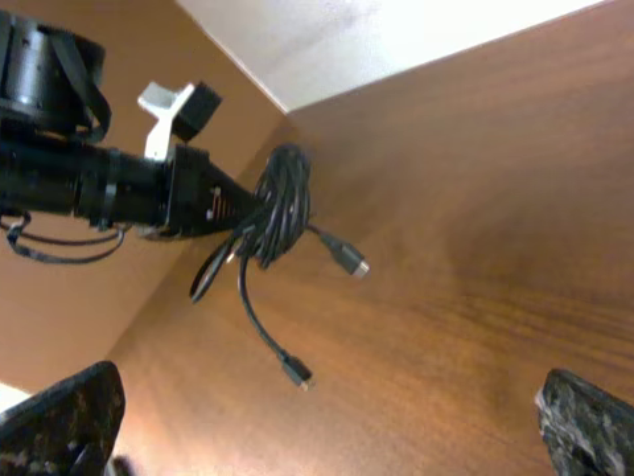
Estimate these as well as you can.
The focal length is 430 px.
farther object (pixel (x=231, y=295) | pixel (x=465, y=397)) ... pixel (x=231, y=295)
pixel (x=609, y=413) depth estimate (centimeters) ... 7.1
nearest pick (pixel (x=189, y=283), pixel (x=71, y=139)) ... pixel (x=71, y=139)
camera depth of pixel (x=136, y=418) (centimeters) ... 64.8
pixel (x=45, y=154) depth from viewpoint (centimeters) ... 29.2
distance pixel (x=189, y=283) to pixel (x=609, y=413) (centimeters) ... 82.4
